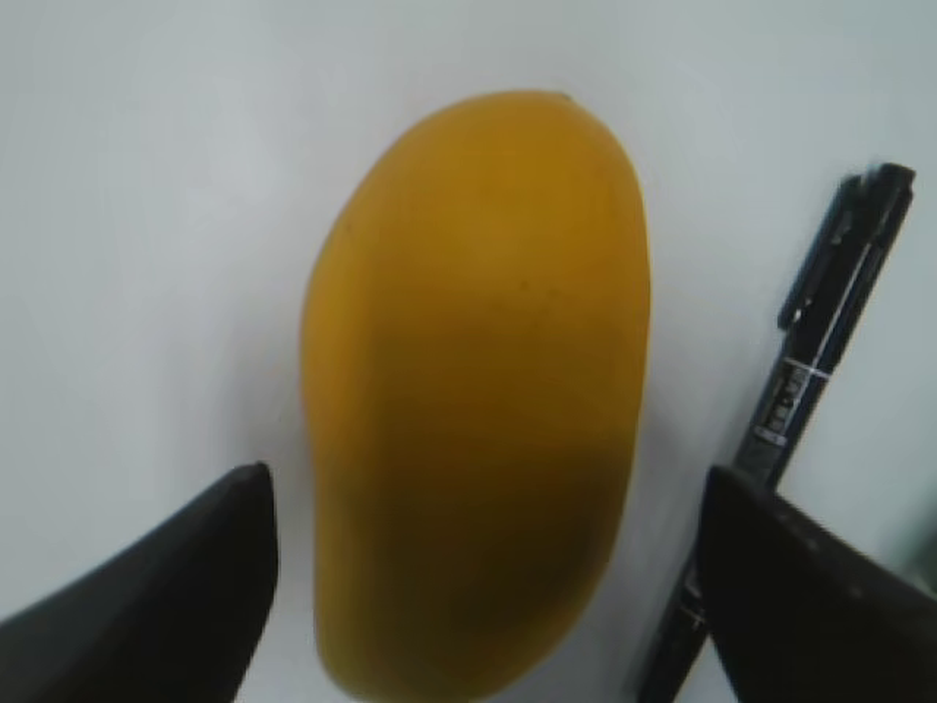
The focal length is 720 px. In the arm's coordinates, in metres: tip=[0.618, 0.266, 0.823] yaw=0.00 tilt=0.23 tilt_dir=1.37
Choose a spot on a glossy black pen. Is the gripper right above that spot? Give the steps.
Glossy black pen: pixel (798, 403)
Going straight down, the gripper lands at: (482, 517)
Offset right in the picture ≈ 0.072 m
Offset up in the picture ≈ 0.011 m
Picture right, in the arm's axes = (cos(yaw), sin(yaw)) = (cos(0.00), sin(0.00)) = (1.000, 0.000)
Picture up, in the arm's axes = (-sin(yaw), cos(yaw)) = (0.000, 1.000)
Move = offset right · picture right + offset up · picture up = 0.072 · (1.000, 0.000) + 0.011 · (0.000, 1.000) = (0.072, 0.011) m
Target = tip + move = (0.618, 0.266) + (0.072, 0.011) = (0.690, 0.277) m
Length of the move = √(0.072² + 0.011²) = 0.073 m
Lined up (within 0.02 m)? 0.073 ≥ 0.02, so no
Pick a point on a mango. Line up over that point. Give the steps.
Mango: pixel (476, 387)
Going straight down, the gripper lands at: (482, 517)
Offset right in the picture ≈ -0.002 m
Offset up in the picture ≈ 0.024 m
Picture right, in the arm's axes = (cos(yaw), sin(yaw)) = (cos(0.00), sin(0.00)) = (1.000, 0.000)
Picture up, in the arm's axes = (-sin(yaw), cos(yaw)) = (0.000, 1.000)
Move = offset right · picture right + offset up · picture up = -0.002 · (1.000, 0.000) + 0.024 · (0.000, 1.000) = (-0.002, 0.024) m
Target = tip + move = (0.618, 0.266) + (-0.002, 0.024) = (0.616, 0.290) m
Length of the move = √((-0.002)² + 0.024²) = 0.024 m
Lined up before the move (within 0.02 m)? 0.024 ≥ 0.02, so no
